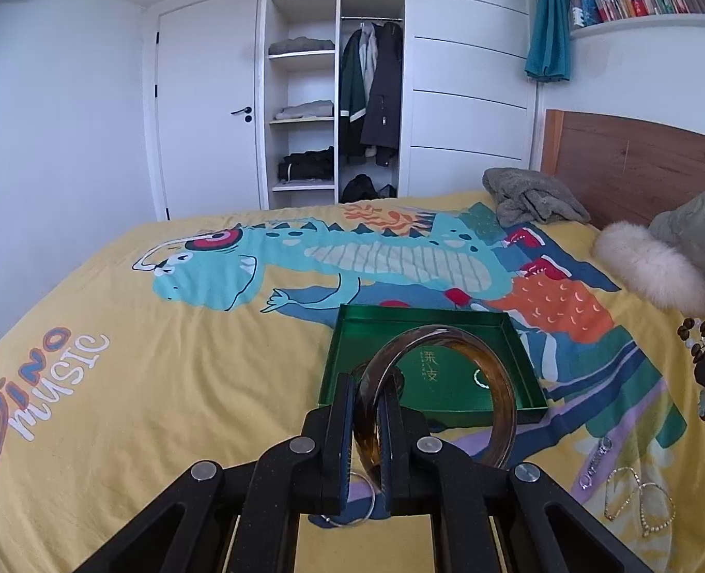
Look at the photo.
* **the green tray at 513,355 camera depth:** 18 inches
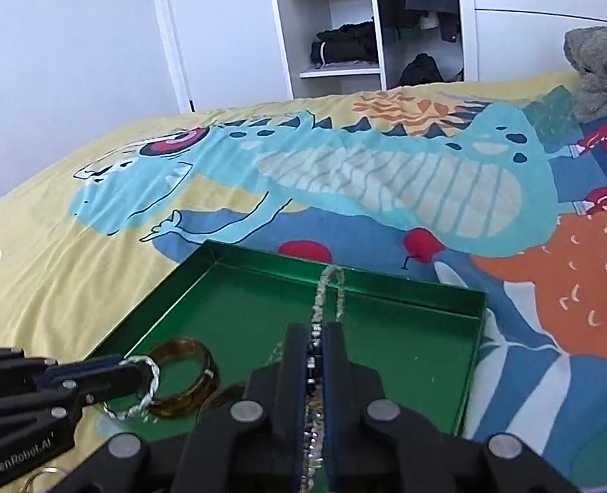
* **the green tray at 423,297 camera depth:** 13 inches
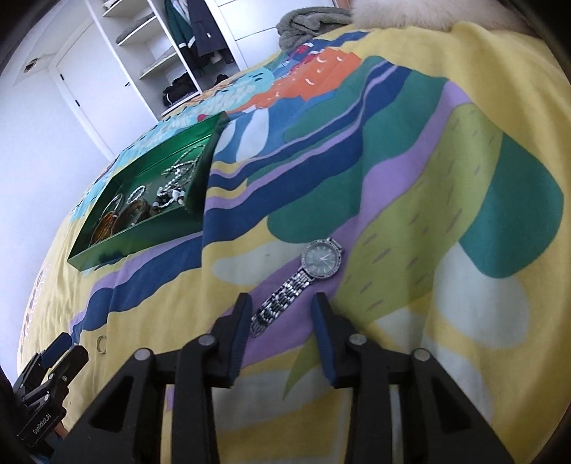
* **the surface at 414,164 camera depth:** 4 inches
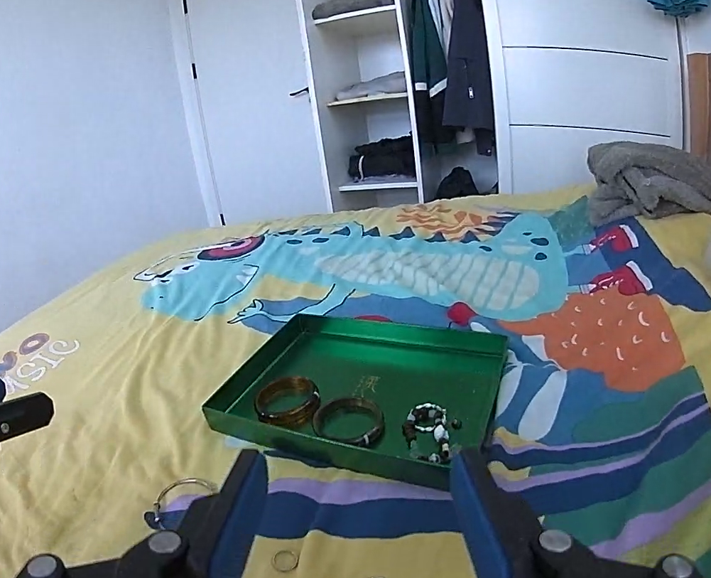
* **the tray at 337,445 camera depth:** 15 inches
